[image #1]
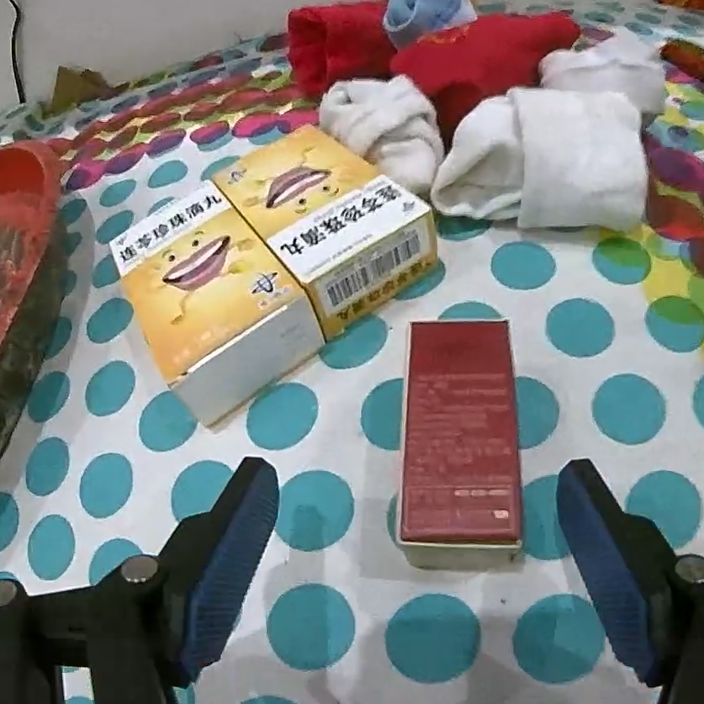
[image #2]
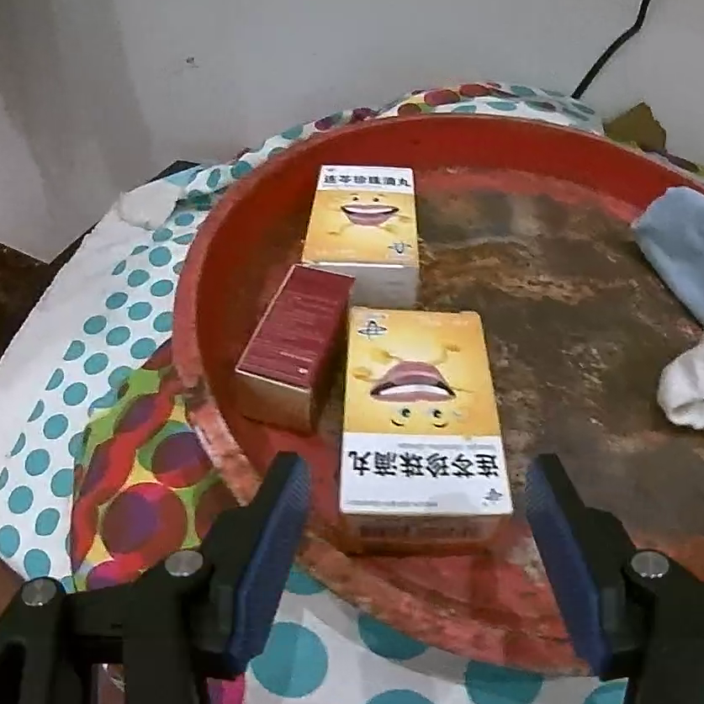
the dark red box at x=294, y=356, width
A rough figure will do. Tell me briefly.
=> Maybe 3 cm.
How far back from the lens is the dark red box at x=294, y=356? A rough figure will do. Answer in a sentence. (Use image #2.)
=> It's 17 cm away.
